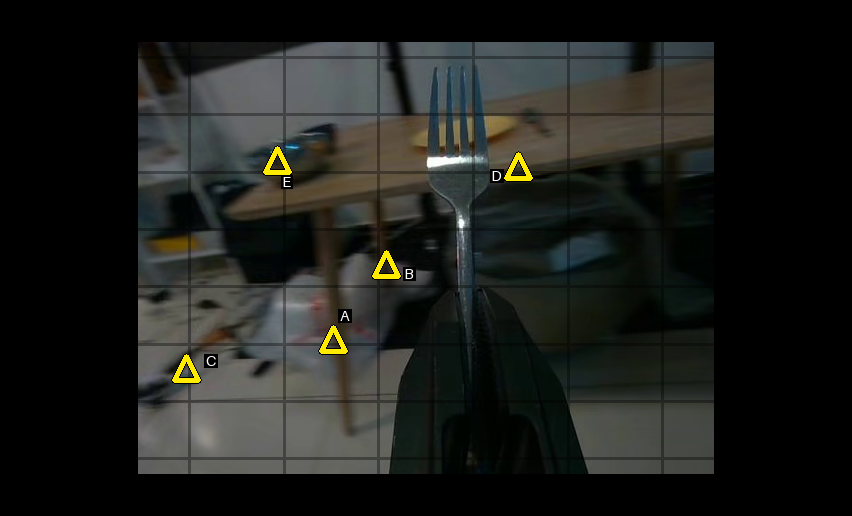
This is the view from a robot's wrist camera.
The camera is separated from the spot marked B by 122.0 cm.
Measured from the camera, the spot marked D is 51.4 cm away.
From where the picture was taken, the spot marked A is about 82.7 cm away.
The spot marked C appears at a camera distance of 130.3 cm.
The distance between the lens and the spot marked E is 65.3 cm.
